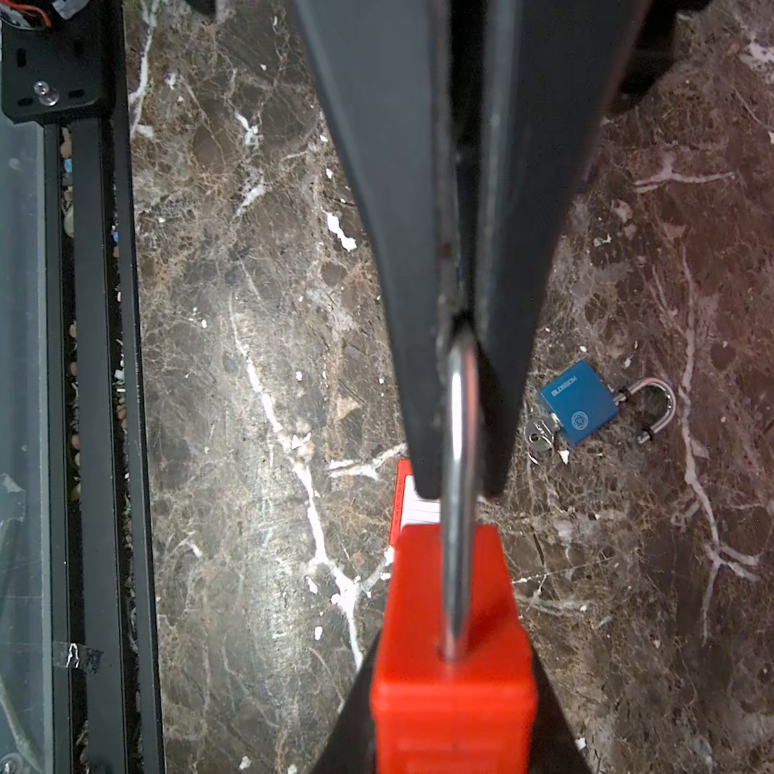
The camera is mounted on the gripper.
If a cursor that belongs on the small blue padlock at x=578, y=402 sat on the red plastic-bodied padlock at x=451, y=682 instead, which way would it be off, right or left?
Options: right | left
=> left
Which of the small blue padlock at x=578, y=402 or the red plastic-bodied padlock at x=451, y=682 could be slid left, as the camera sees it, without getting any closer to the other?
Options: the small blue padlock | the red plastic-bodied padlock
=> the red plastic-bodied padlock
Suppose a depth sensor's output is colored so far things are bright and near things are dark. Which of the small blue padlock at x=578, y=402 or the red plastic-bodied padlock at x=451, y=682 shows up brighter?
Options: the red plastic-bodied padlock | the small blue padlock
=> the small blue padlock
